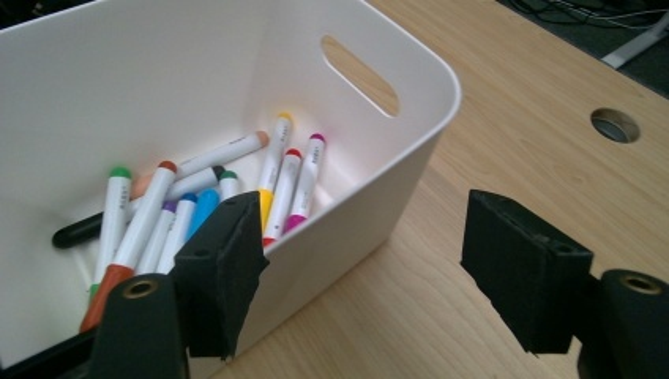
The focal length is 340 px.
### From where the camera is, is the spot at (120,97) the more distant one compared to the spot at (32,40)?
Yes

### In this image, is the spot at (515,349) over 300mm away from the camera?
No

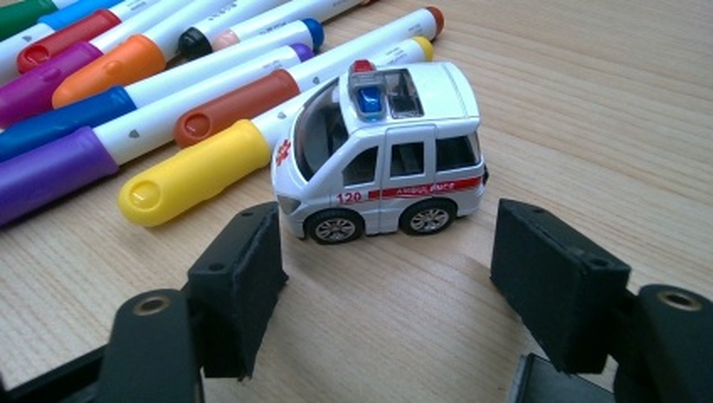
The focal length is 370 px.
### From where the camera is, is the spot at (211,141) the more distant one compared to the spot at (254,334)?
Yes

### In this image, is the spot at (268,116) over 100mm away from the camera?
Yes

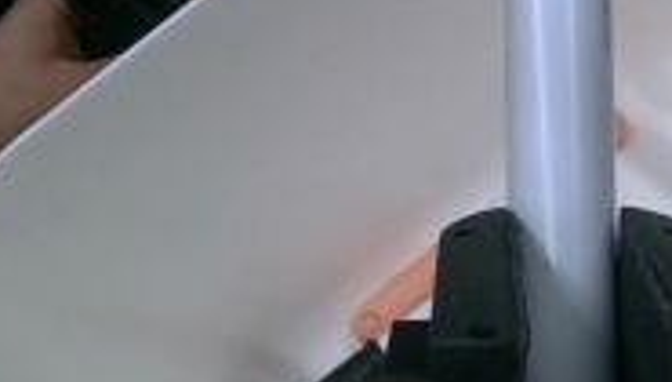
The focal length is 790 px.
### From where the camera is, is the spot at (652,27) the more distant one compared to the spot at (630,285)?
Yes

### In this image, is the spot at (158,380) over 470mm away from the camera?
No

